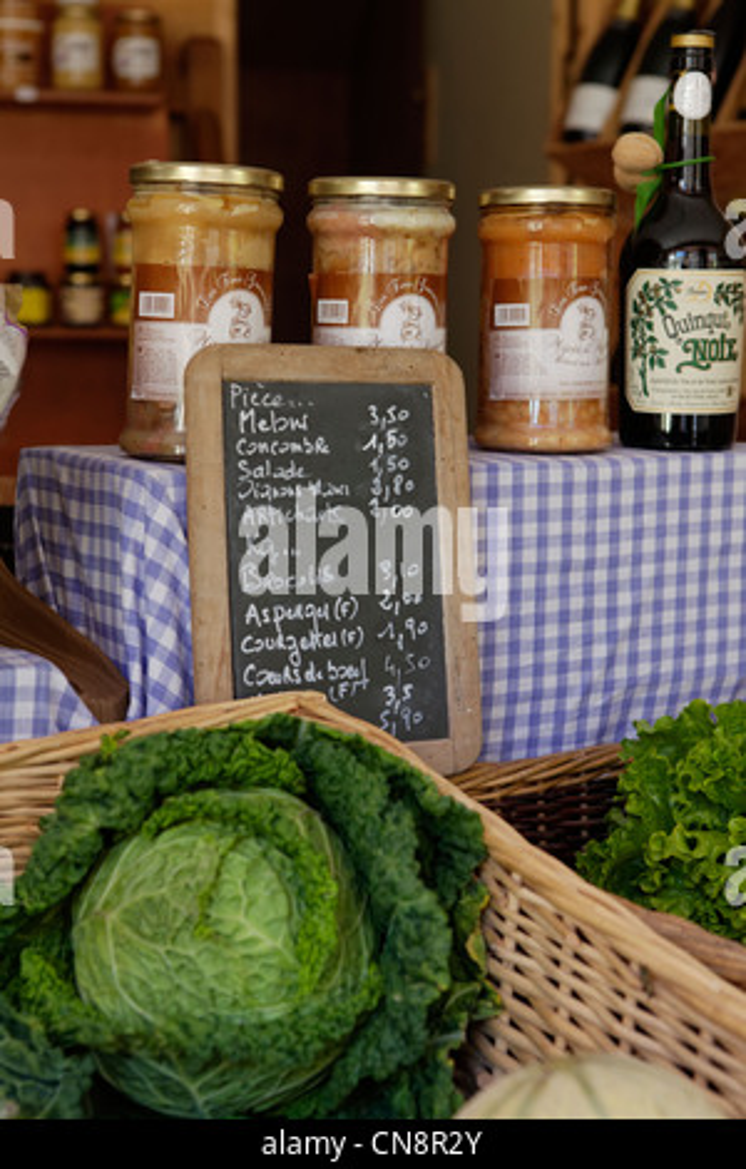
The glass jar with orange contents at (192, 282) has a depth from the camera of 1.21 m.
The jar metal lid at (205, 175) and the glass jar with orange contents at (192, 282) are 0.06 m apart.
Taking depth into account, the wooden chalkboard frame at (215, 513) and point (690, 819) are 0.32 m apart.
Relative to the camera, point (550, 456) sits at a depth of 1.33 m.
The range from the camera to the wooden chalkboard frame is 1.19 m.
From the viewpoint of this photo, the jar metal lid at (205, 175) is 1.20 m away.
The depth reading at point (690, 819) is 1.21 m.
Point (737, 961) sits 1.02 m from the camera.
